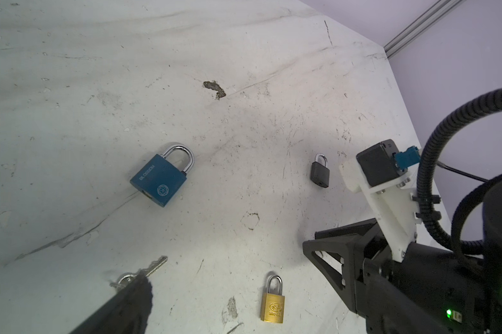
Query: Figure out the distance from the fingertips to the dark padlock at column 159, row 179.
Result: 0.154 metres.
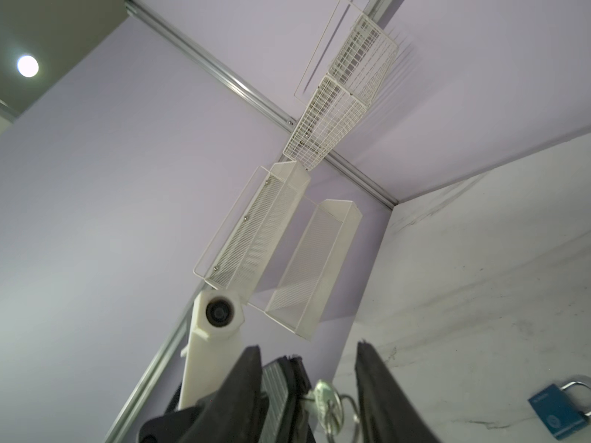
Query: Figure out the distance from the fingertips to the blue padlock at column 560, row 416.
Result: 0.349 metres.
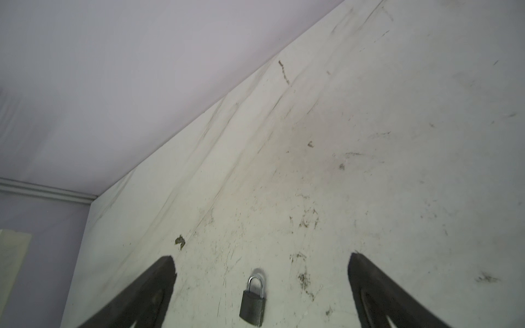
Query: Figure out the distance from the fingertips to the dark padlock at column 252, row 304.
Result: 0.189 metres.
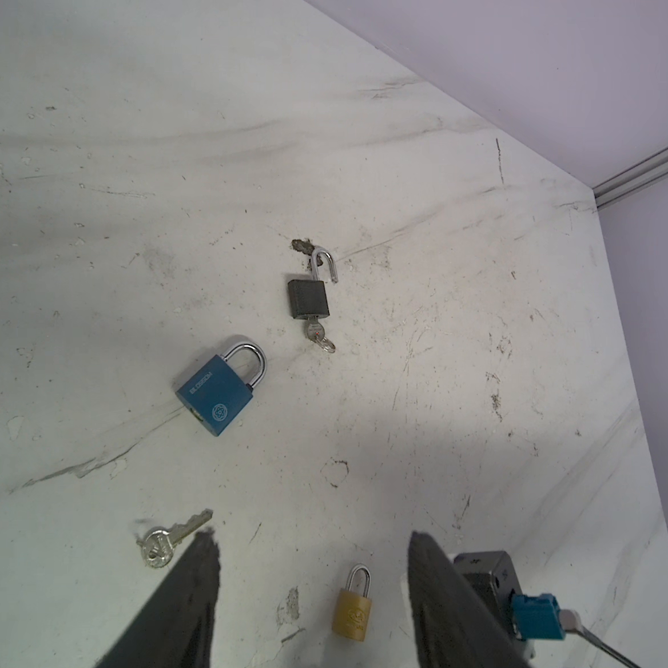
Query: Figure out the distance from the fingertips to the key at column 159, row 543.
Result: 0.171 metres.
